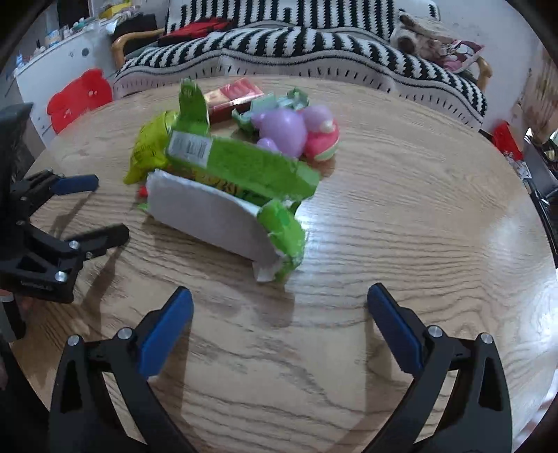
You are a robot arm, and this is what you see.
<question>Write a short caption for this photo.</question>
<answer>Black gripper fingers with blue pads reach over a wooden surface with a small heap of colourful items.</answer>
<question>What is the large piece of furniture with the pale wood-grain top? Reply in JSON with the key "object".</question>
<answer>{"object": "table"}</answer>
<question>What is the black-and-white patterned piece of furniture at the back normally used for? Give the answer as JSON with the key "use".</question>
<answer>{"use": "sitting on"}</answer>
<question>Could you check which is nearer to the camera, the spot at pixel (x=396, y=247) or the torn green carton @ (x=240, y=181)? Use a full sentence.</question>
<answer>Of the spot at pixel (x=396, y=247) and the torn green carton @ (x=240, y=181), the shallower in depth is the torn green carton @ (x=240, y=181).</answer>
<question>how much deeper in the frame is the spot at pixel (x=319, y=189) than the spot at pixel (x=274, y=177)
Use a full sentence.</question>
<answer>Along the optical axis, the spot at pixel (x=319, y=189) is offset behind the spot at pixel (x=274, y=177) by 57 mm.</answer>
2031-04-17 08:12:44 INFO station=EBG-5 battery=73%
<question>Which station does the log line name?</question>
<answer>The log line names station EBG-5.</answer>
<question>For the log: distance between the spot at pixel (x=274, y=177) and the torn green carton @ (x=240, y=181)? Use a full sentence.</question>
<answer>The actual distance between the spot at pixel (x=274, y=177) and the torn green carton @ (x=240, y=181) is close to 19 mm.</answer>
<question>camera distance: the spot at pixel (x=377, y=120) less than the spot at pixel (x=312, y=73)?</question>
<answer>Yes</answer>
